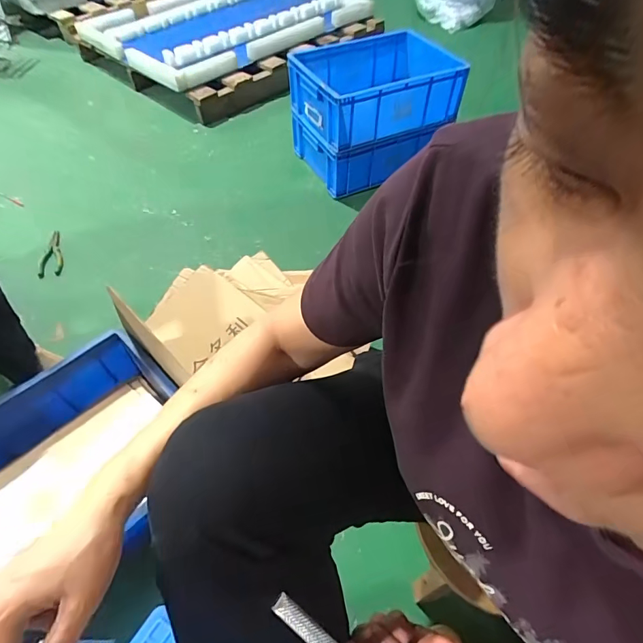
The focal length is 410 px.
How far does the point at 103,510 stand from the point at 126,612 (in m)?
0.394

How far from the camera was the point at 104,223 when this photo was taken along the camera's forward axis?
5.783ft

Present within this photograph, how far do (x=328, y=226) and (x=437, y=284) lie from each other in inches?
51.13

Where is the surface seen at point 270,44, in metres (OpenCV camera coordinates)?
(-0.242, -1.315, 1.949)

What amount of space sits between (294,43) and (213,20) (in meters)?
0.504

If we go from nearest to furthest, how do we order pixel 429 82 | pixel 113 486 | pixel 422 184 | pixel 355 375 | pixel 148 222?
pixel 422 184
pixel 113 486
pixel 355 375
pixel 429 82
pixel 148 222

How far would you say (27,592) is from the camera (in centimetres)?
28.8

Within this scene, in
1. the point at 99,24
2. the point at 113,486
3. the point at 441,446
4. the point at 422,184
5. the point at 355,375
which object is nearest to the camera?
the point at 422,184

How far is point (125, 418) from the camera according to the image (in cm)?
86.4

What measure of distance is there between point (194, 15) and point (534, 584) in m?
2.812

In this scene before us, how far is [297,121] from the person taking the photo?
59.29 inches

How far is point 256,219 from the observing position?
1470 mm

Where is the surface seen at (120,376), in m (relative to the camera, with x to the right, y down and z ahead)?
(-0.447, 0.122, 0.912)

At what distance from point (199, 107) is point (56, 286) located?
3.351 ft

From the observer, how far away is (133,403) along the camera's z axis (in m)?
0.885

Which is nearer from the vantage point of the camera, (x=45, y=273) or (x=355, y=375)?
(x=355, y=375)

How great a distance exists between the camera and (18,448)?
0.828m

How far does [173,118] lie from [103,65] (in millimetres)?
861

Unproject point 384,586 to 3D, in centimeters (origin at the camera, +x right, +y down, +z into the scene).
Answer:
(11.7, 49.0, 75.7)

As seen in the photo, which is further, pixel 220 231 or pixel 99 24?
pixel 99 24

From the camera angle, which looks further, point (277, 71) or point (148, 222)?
point (277, 71)

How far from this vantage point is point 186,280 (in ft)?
3.511

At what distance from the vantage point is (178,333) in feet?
3.326
